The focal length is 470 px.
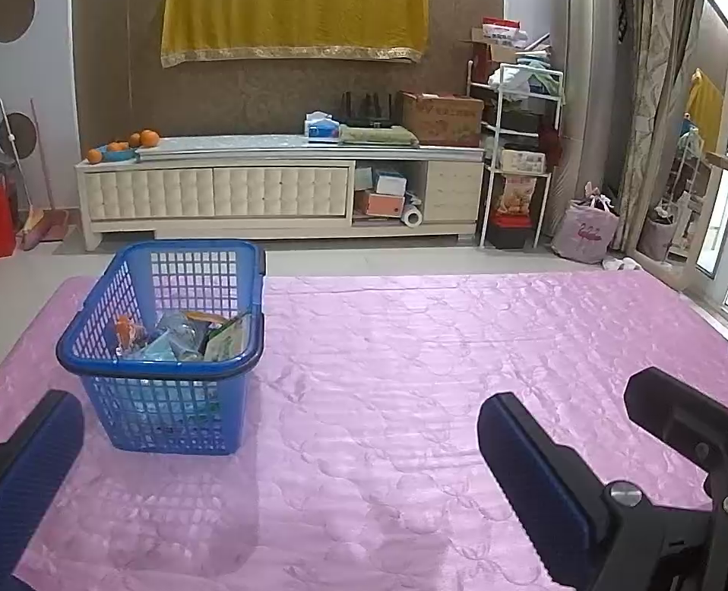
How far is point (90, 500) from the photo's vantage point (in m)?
0.332

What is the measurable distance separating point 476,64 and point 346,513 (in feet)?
6.792

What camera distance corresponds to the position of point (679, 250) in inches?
98.66

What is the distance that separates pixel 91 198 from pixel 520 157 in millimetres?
1800

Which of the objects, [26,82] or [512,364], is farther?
[26,82]

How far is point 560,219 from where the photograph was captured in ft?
6.630

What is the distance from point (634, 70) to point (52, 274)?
8.875 ft

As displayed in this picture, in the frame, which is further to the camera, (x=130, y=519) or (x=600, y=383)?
(x=600, y=383)

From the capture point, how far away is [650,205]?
207.4 cm

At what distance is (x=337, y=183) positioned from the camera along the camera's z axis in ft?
5.976

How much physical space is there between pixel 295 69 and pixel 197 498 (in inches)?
75.50

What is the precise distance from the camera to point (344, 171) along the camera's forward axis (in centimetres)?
179.9

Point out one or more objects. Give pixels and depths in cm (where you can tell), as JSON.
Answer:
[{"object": "blue plastic basket", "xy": [166, 355]}, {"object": "pink quilted cloth", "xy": [422, 376], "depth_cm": 55.6}, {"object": "metal rack", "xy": [492, 172], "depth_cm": 189.4}, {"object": "white TV cabinet", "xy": [278, 188], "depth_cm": 177.3}]

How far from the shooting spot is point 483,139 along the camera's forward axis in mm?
1920

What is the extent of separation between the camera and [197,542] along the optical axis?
32.4cm

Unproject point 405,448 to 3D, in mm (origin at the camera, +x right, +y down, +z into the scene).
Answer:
(45, 153, 450)

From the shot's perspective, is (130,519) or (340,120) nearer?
(130,519)

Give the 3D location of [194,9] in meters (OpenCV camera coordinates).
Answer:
(-0.663, -1.186, 1.570)
